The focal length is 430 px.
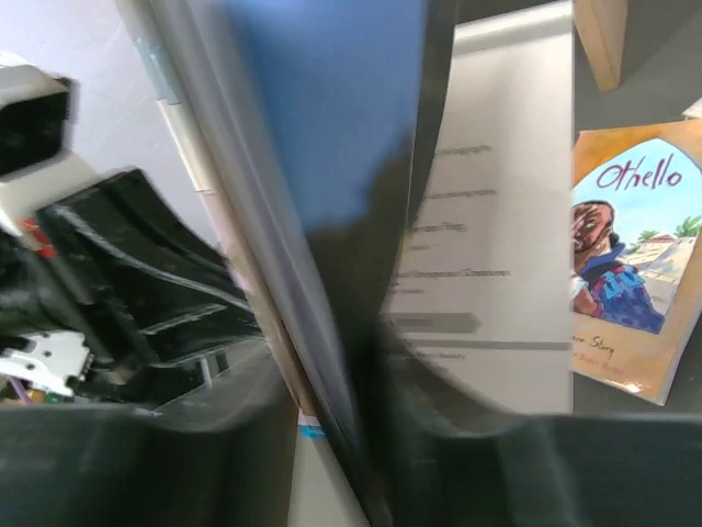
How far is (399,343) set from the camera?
0.12 metres

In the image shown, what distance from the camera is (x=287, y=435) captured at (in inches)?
4.00

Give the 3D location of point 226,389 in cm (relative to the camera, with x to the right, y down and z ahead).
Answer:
(-2.4, 2.4, 8.4)

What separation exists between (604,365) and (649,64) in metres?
0.27

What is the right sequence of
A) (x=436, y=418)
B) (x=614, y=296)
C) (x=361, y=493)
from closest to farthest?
(x=436, y=418)
(x=361, y=493)
(x=614, y=296)

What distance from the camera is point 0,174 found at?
0.661 feet

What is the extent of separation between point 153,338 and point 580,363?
0.27 m

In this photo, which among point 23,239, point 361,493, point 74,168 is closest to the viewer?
point 361,493

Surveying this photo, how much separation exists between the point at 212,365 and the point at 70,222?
0.43m

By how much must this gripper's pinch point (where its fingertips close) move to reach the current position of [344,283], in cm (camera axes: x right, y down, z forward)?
(0.2, -1.6, -4.9)

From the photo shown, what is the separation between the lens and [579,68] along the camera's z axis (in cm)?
40.9

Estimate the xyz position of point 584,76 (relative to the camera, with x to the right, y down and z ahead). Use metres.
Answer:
(0.220, -0.180, 0.401)

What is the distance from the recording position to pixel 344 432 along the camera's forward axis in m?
0.10

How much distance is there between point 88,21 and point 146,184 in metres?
0.50

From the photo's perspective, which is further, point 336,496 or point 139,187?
point 336,496

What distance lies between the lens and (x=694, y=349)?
26.1cm

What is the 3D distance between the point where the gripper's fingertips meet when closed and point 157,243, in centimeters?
12.2

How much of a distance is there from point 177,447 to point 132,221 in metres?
0.20

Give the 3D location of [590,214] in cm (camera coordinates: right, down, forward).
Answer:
(18.7, -4.1, 33.2)

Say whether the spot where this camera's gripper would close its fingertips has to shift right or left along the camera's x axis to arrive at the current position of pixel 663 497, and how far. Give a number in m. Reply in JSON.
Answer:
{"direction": "right", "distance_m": 0.026}

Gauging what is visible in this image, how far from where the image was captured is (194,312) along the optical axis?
0.722ft

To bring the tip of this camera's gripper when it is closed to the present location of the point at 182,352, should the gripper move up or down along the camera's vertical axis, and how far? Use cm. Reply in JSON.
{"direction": "down", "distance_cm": 2.6}

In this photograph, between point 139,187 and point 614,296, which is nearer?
point 139,187

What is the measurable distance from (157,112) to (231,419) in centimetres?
71.5

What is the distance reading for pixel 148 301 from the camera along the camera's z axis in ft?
0.71

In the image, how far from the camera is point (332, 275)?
9.6cm
